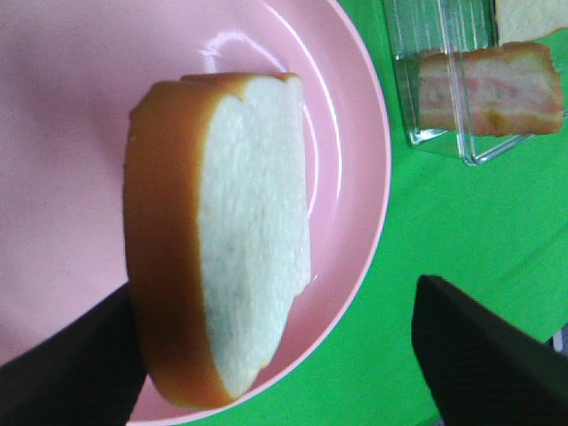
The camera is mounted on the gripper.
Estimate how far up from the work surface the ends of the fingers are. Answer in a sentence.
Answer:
I'd estimate 104 mm.
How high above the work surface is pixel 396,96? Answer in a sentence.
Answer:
Its height is 0 mm.
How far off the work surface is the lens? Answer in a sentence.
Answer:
The camera is at 201 mm.
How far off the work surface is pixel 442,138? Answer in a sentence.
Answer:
It's 26 mm up.
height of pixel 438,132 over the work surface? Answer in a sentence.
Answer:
It's 23 mm up.
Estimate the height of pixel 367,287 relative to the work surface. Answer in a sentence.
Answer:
It's 0 mm up.
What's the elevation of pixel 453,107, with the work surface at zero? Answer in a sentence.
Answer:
Its height is 42 mm.
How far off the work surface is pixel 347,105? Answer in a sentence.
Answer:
Its height is 19 mm.
